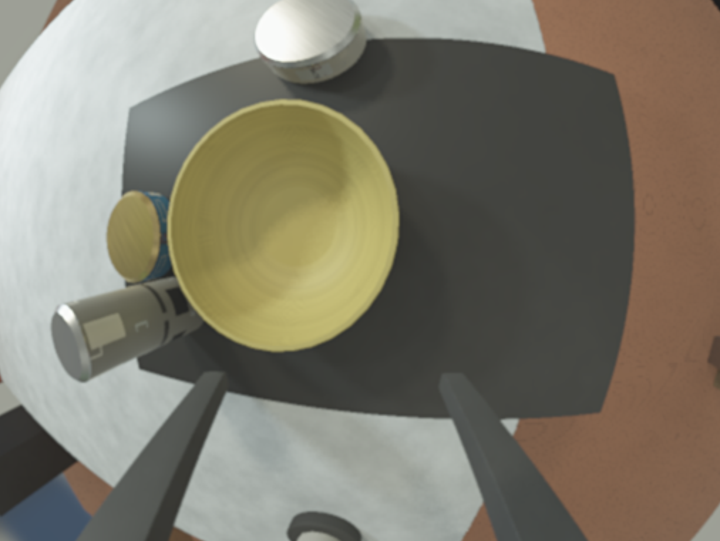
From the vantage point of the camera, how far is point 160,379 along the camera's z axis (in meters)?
0.27

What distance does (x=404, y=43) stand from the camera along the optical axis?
193 millimetres

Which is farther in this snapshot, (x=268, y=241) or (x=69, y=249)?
(x=69, y=249)

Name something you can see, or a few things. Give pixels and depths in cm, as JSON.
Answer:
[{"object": "bowl", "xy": [282, 225], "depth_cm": 22.0}, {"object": "can", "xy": [120, 326], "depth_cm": 14.3}]

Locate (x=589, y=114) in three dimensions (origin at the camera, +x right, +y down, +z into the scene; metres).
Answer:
(0.193, -0.133, 0.175)

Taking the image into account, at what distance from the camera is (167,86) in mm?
227

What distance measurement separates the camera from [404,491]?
0.769ft

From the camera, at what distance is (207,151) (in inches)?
6.84

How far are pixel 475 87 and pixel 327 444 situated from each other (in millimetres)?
327

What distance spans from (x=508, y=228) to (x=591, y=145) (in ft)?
0.36

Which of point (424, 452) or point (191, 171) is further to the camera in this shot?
point (424, 452)

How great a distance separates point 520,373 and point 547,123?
0.651ft

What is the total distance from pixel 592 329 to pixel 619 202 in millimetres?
107

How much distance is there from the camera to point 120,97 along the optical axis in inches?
9.35

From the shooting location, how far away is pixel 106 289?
267 millimetres

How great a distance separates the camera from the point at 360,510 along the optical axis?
0.804 ft

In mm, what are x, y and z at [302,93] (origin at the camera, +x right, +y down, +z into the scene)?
(-43, -144, 210)

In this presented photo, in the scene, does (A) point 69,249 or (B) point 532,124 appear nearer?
(B) point 532,124
